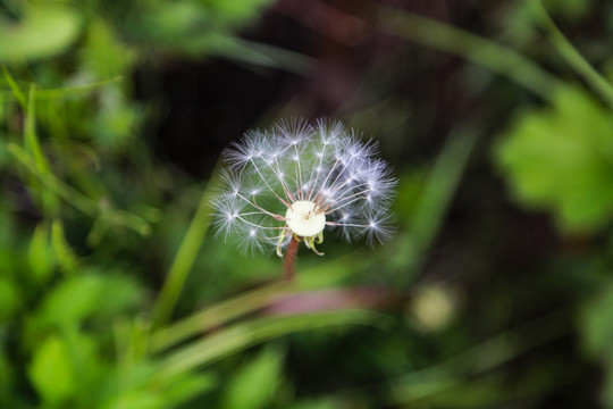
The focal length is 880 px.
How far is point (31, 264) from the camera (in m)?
0.211
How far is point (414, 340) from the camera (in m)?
0.288
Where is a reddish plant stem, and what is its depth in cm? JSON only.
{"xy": [291, 259], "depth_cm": 19.3}
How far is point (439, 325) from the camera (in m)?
0.294
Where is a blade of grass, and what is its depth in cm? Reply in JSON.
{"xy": [260, 335], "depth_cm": 22.9}
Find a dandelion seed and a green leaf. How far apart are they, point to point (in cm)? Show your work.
Dandelion seed: pixel (303, 188), depth ≈ 19.3 cm
Green leaf: pixel (90, 298), depth ≈ 21.0 cm
Offset across the image ≈ 5.7 cm
Depth offset = 21.0 - 19.3 = 1.7 cm
Total distance = sqrt(offset across the image^2 + depth offset^2) = sqrt(5.7^2 + 1.7^2) = 5.9 cm
